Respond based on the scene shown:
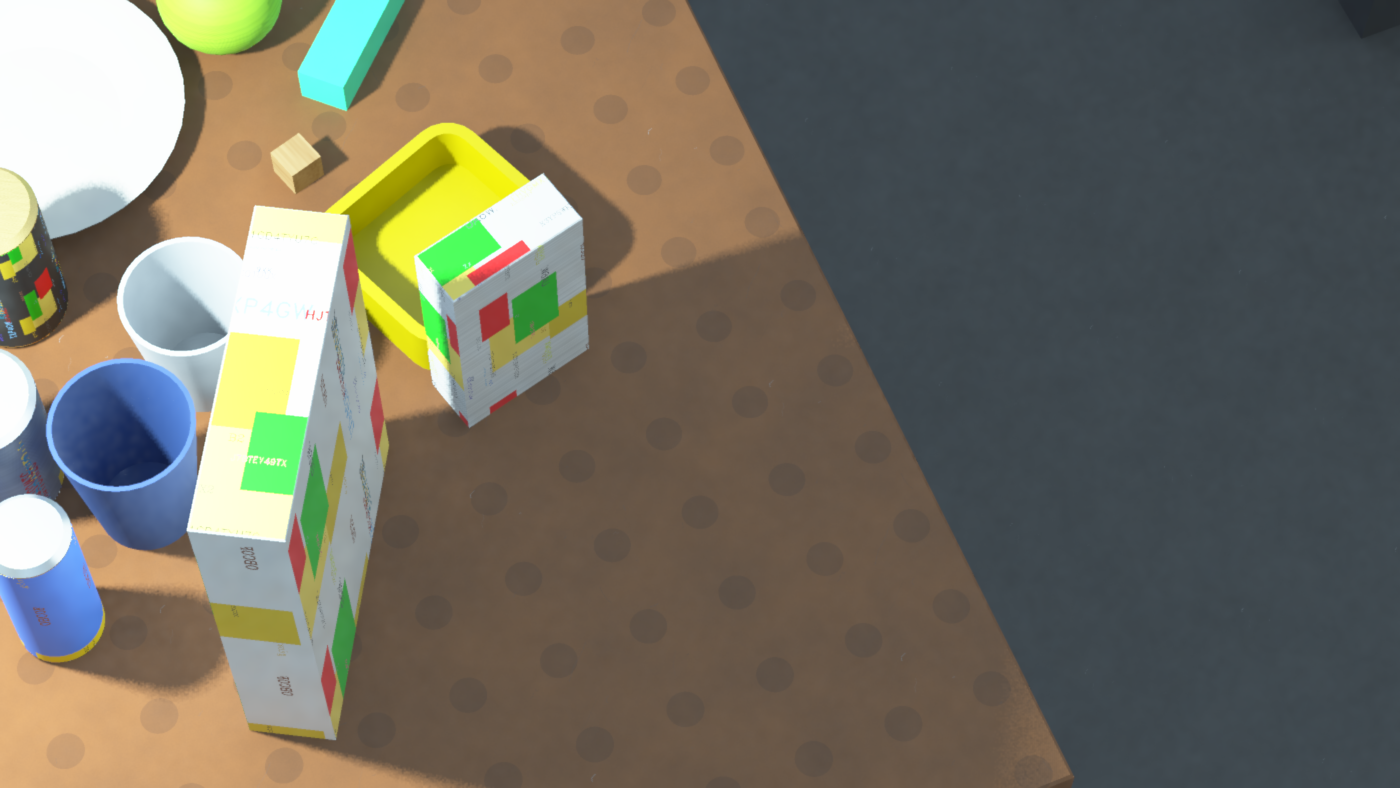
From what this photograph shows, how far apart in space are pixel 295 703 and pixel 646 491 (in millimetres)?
267

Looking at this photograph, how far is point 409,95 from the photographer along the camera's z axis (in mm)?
2190

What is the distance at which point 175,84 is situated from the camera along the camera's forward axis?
216.9 cm

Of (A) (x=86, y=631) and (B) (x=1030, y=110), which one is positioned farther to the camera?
(B) (x=1030, y=110)

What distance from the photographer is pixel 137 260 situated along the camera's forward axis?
2.018 m

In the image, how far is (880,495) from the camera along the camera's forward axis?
6.753 feet

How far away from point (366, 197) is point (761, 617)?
14.76 inches

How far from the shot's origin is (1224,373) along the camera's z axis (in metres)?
3.013

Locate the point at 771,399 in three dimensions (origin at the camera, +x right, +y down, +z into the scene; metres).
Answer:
(0.045, 0.003, 2.088)

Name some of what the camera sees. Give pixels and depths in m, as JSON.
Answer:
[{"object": "box", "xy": [504, 299], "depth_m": 1.972}]

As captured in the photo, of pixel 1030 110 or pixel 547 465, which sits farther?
pixel 1030 110

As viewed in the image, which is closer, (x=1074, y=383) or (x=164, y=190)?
(x=164, y=190)

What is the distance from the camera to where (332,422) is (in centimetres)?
183.9

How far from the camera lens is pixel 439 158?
7.065 ft

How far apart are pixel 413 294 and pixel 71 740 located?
360 millimetres

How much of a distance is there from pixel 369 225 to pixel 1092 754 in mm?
987

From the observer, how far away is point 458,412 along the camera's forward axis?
2.077 meters

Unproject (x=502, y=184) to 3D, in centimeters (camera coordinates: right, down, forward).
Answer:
(-12.7, -13.5, 213.0)
